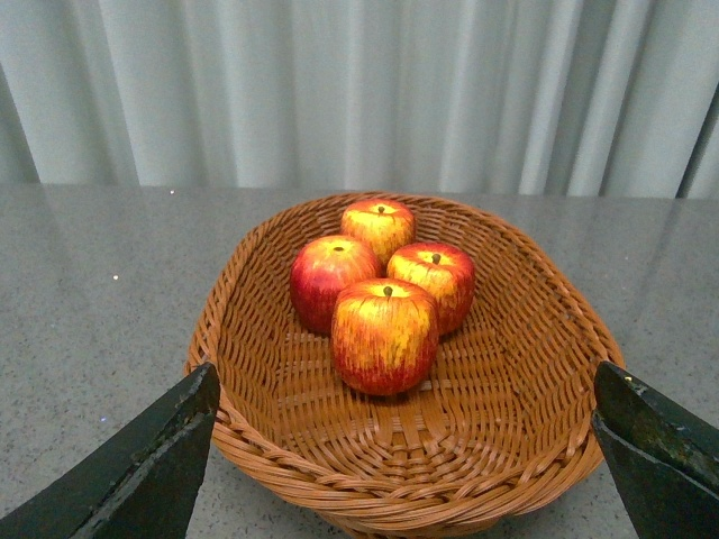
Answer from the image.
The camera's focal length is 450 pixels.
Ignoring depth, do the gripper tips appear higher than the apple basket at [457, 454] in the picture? yes
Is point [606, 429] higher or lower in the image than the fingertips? lower
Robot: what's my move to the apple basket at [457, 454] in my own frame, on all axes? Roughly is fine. 2 inches right, 5 inches down, 3 inches forward
